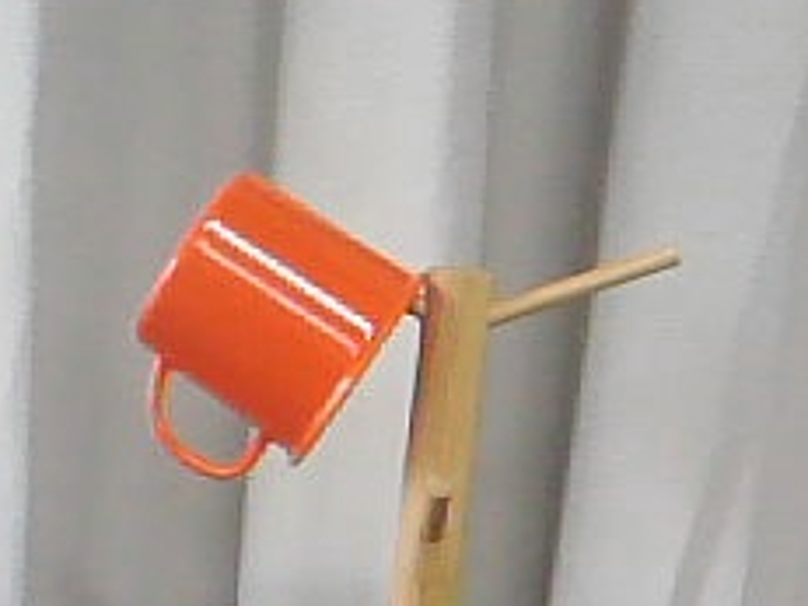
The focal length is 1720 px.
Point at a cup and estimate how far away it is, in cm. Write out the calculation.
Pixel: (274, 306)
Edges: (161, 280), (344, 396)
Size in the image = sqrt((344 - 161)^2 + (396 - 280)^2) = 217 px
Actual size: about 6.7 cm
Depth = focal length * actual size / size in the image = 1720 * 6.7 / 217 = 53.1 cm
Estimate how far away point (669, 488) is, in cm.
69.1
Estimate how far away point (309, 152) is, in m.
0.690
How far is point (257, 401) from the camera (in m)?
0.539
